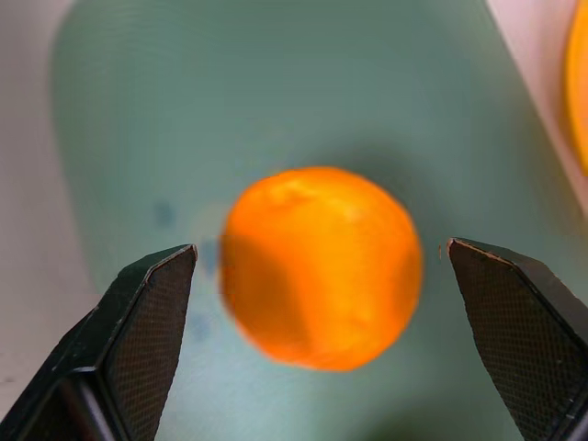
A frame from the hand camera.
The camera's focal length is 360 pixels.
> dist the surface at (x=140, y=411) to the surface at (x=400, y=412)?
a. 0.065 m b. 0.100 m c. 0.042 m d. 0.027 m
b
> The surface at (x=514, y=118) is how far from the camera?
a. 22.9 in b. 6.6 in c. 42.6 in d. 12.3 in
b
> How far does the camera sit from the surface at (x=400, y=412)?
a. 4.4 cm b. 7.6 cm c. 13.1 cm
c
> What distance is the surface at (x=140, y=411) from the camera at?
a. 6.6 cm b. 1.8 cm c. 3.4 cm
a
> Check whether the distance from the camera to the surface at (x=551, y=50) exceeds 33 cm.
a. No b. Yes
a
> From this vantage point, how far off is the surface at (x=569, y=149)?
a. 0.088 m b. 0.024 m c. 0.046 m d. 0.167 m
d
